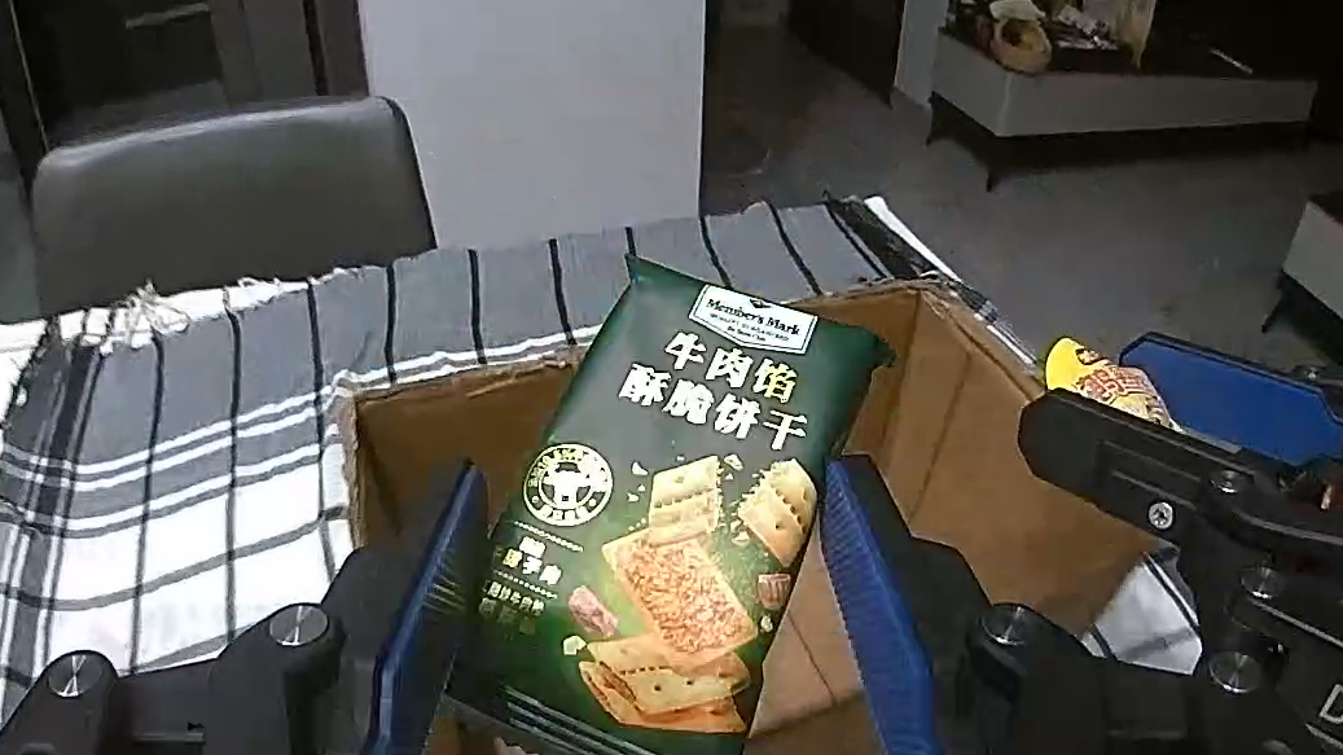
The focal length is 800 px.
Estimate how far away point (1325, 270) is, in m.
1.399
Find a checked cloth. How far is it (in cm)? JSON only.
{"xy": [169, 492], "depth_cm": 39.1}
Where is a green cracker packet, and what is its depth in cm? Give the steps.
Pixel: (658, 516)
Opposite edges: (522, 477), (794, 577)
Size in pixels = √((794 − 522)² + (577 − 477)²) = 290 px
Physical size ≈ 4.3 cm
Distance = focal length × physical size ÷ size in pixels = 800 × 4.3 ÷ 290 = 11.9 cm
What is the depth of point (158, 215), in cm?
56.8
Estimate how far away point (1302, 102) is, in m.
2.470
